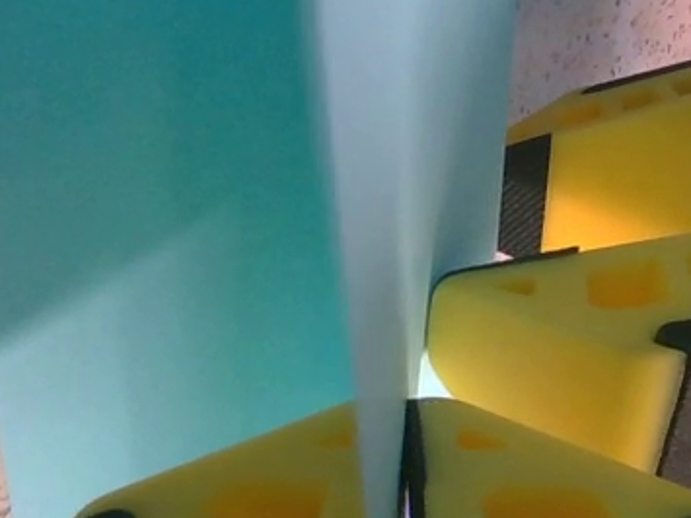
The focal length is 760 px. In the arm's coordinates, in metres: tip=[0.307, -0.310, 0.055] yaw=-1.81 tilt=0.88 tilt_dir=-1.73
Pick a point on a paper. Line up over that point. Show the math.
Paper: pixel (164, 37)
Going straight down, the gripper lands at: (192, 296)
Gap right in the picture ~ -0.016 m
Gap up in the picture ~ 0.051 m
Picture right, in the arm's axes = (cos(yaw), sin(yaw)) = (cos(-1.81), sin(-1.81)) = (-0.237, -0.972)
Picture up, in the arm's axes = (-sin(yaw), cos(yaw)) = (0.972, -0.237)
Move = gap right * picture right + gap up * picture up = -0.016 * (-0.237, -0.972) + 0.051 * (0.972, -0.237) = (0.053, 0.003) m
Target = tip + move = (0.307, -0.310) + (0.053, 0.003) = (0.360, -0.307) m
Length of the move = sqrt(0.053**2 + 0.003**2) = 0.053 m
Lined up before moving (within 0.02 m)? 0.053 >= 0.02, so no
